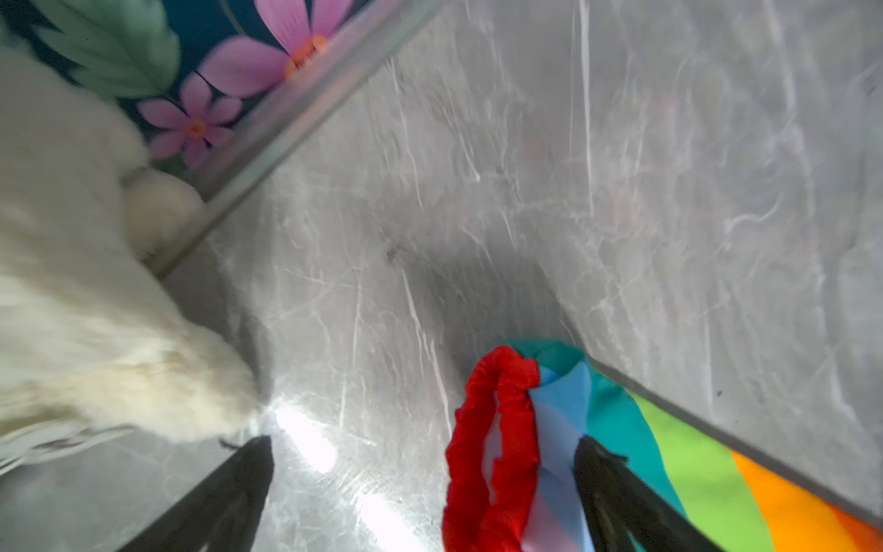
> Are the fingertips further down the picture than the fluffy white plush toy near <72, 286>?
yes
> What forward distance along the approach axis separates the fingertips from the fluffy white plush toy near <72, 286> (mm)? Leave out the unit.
26
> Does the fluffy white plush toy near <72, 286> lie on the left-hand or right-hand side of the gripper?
left
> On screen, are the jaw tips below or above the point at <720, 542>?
above
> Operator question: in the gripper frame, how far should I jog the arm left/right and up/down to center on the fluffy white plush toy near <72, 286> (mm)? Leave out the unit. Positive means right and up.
(-116, 40)
